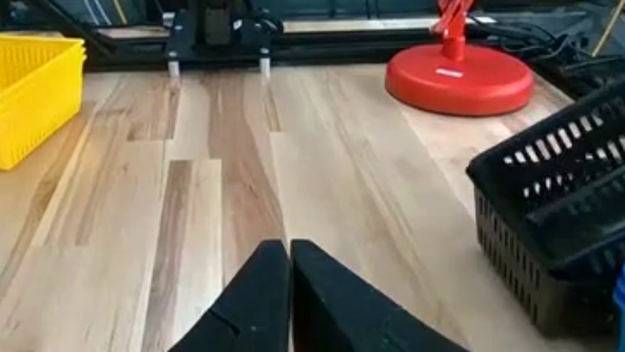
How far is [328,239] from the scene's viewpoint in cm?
38.7

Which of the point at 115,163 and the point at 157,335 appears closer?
the point at 157,335

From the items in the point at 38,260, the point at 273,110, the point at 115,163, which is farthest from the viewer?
the point at 273,110

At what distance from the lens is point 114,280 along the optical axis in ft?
1.102

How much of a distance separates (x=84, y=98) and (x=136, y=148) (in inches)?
5.29

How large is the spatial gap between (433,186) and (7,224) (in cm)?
32.0

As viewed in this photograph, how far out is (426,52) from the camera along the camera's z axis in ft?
2.121

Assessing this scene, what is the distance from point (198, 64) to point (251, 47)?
6.6cm

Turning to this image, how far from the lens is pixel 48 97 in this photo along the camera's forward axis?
47.3cm

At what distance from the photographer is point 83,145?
0.482 meters

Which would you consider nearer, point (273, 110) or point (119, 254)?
point (119, 254)

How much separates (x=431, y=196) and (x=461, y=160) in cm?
6.7

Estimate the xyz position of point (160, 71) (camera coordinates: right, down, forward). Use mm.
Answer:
(-180, -123, 644)

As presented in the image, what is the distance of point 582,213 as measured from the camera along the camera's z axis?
35.0 cm

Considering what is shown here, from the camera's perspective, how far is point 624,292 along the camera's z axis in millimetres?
263

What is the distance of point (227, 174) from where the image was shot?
1.489ft

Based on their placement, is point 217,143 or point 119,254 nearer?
point 119,254

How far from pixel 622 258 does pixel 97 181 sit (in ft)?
1.158

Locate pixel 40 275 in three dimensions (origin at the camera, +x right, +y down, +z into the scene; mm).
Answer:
(-172, 63, 335)

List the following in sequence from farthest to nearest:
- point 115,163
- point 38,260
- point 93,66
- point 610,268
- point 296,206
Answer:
point 93,66, point 115,163, point 296,206, point 38,260, point 610,268

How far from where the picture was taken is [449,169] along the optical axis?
1.565ft

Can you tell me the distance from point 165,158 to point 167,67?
0.222 metres

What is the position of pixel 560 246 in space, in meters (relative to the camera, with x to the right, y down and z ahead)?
(0.134, 0.039, 0.328)
